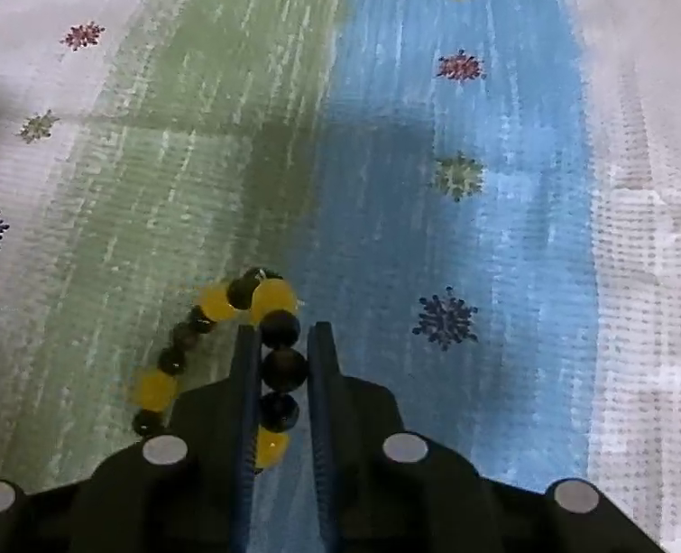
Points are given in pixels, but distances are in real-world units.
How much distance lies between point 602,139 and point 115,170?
8.42 inches

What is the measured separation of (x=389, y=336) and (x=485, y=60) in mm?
139

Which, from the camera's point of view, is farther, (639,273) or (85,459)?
(639,273)

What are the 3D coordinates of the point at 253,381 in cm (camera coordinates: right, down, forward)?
(-1.6, 2.0, 10.4)

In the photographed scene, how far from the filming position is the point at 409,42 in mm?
244

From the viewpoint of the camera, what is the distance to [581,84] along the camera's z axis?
0.234 meters

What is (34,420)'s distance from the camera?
176mm

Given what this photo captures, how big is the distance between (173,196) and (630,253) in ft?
0.612

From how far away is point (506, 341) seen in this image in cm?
19.2

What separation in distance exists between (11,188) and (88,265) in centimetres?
6.0

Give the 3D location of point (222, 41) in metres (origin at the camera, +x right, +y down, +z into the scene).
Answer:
(-0.056, -0.113, 0.245)

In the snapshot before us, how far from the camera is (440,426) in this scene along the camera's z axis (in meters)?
0.181

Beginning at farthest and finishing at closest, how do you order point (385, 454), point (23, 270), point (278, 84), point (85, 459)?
point (278, 84) → point (23, 270) → point (85, 459) → point (385, 454)

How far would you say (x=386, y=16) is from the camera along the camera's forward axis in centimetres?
25.1

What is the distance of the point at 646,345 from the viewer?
0.190m

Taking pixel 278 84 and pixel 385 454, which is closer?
pixel 385 454

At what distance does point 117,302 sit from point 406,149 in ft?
0.424

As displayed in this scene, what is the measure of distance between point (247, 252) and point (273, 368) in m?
0.090

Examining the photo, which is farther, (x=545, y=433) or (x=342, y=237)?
(x=342, y=237)

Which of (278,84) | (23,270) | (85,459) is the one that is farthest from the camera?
(278,84)

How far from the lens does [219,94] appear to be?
23.3 cm

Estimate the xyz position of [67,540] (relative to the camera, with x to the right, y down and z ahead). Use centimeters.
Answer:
(-3.8, 3.9, 6.6)

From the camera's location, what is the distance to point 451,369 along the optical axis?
18.9cm
